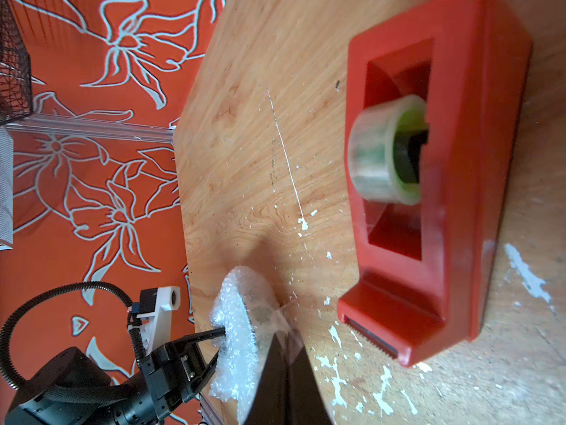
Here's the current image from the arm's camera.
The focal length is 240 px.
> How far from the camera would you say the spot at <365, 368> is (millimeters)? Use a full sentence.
The spot at <365, 368> sits 209 millimeters from the camera.
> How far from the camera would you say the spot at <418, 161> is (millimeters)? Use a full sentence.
The spot at <418, 161> sits 99 millimeters from the camera.
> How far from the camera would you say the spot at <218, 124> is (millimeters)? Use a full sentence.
The spot at <218, 124> sits 458 millimeters from the camera.
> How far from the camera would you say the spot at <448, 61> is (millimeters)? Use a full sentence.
The spot at <448, 61> sits 87 millimeters from the camera.
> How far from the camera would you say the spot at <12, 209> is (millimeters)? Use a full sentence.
The spot at <12, 209> sits 590 millimeters from the camera.
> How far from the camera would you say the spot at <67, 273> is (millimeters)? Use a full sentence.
The spot at <67, 273> sits 618 millimeters from the camera.
